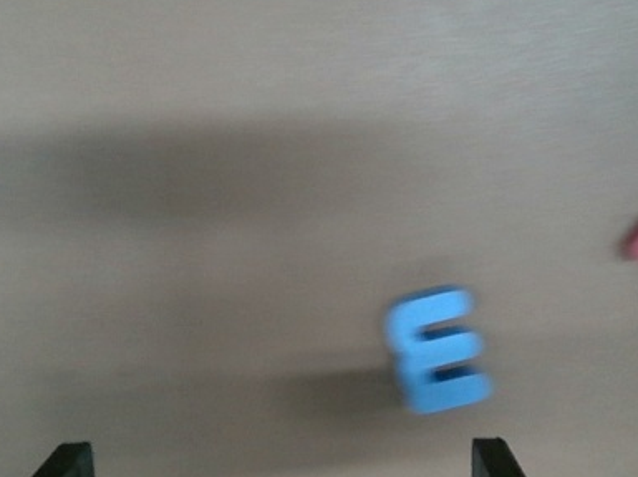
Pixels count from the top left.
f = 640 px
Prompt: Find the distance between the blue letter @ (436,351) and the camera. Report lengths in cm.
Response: Close to 19.5 centimetres.

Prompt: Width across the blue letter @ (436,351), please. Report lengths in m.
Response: Looks like 0.028 metres.

